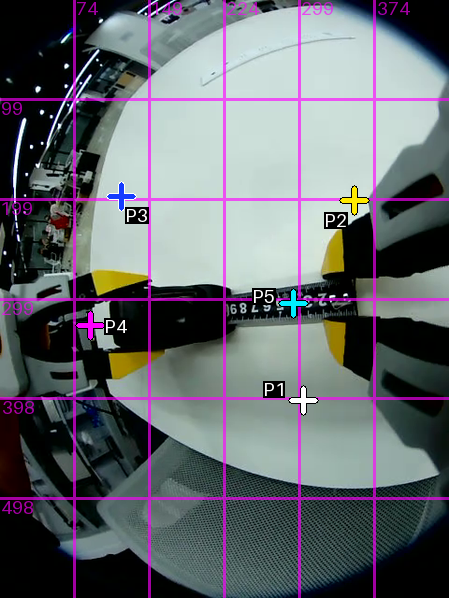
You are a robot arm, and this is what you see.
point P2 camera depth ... 4.3 in
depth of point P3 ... 12.5 in
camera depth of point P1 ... 5.3 in
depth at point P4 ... 31.1 in
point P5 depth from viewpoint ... 4.9 in
